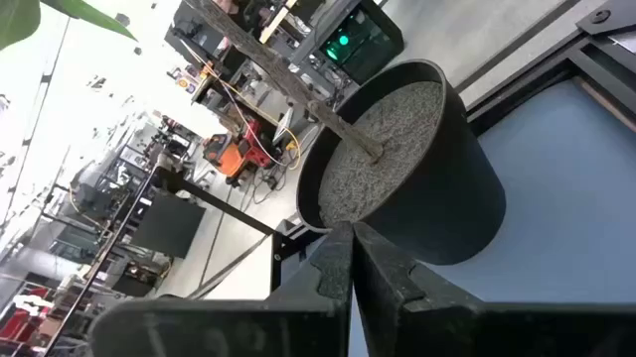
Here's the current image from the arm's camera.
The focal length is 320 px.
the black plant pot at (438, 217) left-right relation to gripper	right
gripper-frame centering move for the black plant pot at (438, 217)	56 mm to the right, 30 mm down
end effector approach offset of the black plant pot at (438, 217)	71 mm
